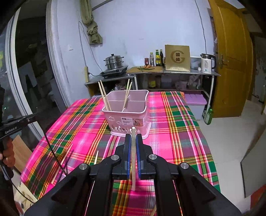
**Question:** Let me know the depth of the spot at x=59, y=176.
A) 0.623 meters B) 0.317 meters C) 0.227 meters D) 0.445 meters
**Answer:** C

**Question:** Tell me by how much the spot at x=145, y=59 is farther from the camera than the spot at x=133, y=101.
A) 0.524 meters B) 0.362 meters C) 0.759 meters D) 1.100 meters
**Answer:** D

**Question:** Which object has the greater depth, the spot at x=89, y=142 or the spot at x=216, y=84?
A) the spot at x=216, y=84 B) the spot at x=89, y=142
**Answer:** A

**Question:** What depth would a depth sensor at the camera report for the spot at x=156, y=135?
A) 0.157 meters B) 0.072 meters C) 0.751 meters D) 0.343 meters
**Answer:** D

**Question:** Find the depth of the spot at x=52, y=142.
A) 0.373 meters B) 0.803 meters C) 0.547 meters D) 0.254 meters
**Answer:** A

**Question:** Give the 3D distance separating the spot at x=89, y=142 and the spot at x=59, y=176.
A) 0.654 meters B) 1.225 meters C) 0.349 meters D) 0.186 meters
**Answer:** D

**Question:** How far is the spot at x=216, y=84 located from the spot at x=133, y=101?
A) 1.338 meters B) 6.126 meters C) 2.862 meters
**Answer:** A

